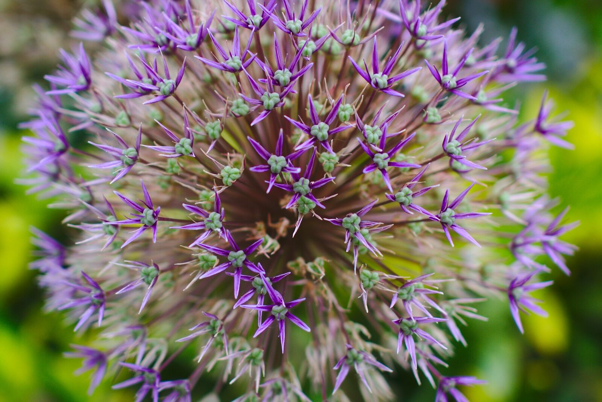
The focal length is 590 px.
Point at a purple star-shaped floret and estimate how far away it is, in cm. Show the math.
Position in the image: (383, 76)
Edge pixels: (347, 56), (405, 78)
Span in the image = √((405 − 347)² + (78 − 56)²) = 62 px
True span ≈ 1.6 cm
Depth = focal length × true span / span in the image = 590 × 1.6 / 62 = 15.2 cm
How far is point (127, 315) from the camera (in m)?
0.186
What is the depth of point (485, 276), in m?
0.189
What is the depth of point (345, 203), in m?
0.182
